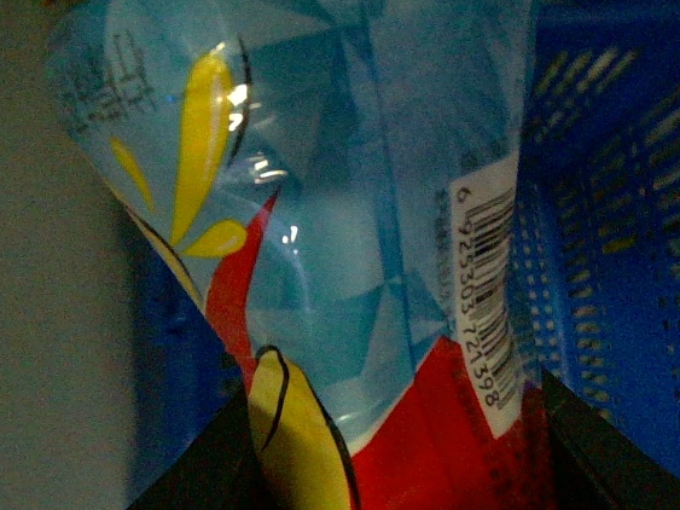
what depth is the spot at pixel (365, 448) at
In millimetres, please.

Roughly 63 mm from the viewpoint.

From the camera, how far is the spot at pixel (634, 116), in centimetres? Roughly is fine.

About 37 cm from the camera.

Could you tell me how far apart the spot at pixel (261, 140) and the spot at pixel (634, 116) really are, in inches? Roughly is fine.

I get 16 in.

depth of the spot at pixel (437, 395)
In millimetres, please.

The depth is 64 mm.

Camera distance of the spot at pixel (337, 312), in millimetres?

Approximately 62 mm.

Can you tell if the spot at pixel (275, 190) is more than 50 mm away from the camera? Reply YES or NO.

YES

